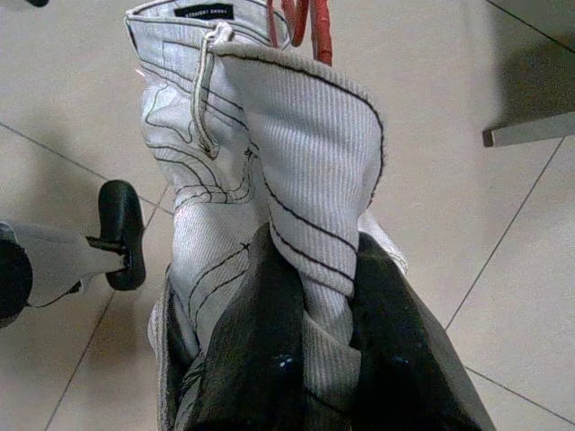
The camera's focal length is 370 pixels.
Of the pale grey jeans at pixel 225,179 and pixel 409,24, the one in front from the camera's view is the pale grey jeans at pixel 225,179.
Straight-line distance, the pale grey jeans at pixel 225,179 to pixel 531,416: 88.8 cm.
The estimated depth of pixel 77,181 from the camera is 63.2 cm.
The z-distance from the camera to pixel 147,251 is 64.9 cm.
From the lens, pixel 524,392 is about 72.7 cm away.
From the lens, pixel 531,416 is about 72.8 cm away.
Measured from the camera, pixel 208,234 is 12.1 cm away.
